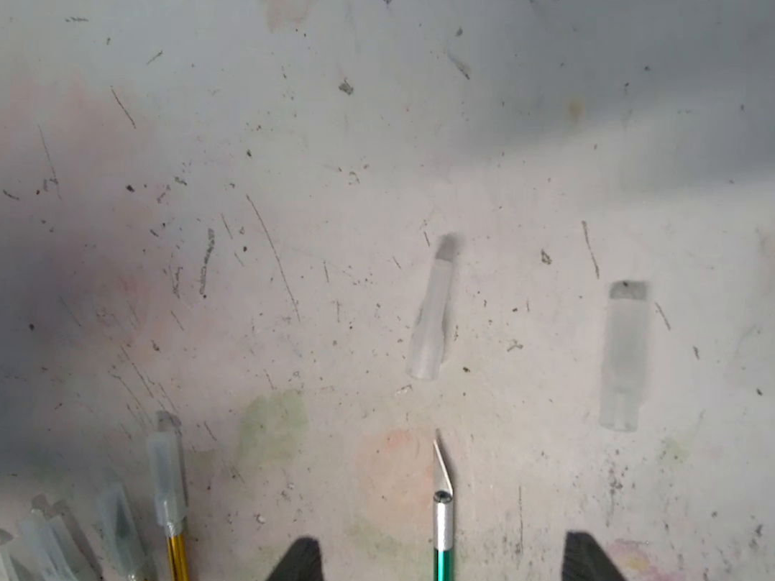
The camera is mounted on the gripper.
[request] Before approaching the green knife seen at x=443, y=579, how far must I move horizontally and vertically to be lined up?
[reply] 0.5 cm right, then 10.8 cm down
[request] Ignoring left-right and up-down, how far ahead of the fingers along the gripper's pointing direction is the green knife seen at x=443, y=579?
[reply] 6.8 cm
